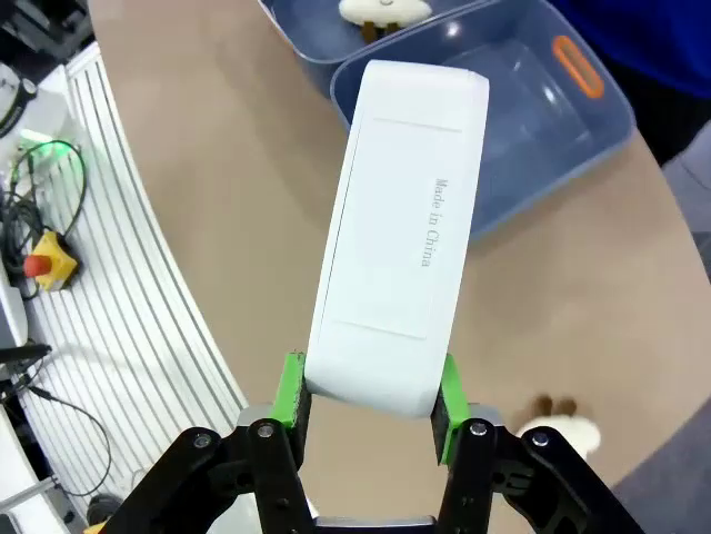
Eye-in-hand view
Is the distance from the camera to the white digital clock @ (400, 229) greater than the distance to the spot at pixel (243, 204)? No.
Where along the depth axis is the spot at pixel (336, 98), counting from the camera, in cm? Around 34.4 cm.
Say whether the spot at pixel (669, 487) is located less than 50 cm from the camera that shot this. No.
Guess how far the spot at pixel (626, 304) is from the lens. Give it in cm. I'd estimate 40.1 cm.
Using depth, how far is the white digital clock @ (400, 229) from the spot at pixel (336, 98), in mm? The distance is about 268 mm.
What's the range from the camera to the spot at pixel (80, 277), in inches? Approximately 23.6 in.
